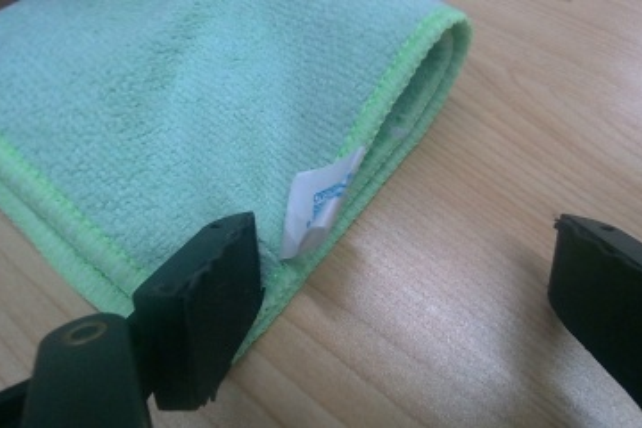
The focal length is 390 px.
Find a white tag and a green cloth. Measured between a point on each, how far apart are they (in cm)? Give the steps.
White tag: pixel (318, 184), depth ≈ 8.7 cm
Green cloth: pixel (173, 102), depth ≈ 10.2 cm
Gap across the image ≈ 4.6 cm
Depth gap = 10.2 - 8.7 = 1.5 cm
Total distance = sqrt(gap across the image^2 + depth gap^2) = sqrt(4.6^2 + 1.5^2) = 4.8 cm
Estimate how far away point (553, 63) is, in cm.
14.0
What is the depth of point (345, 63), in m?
0.090
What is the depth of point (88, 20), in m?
0.125
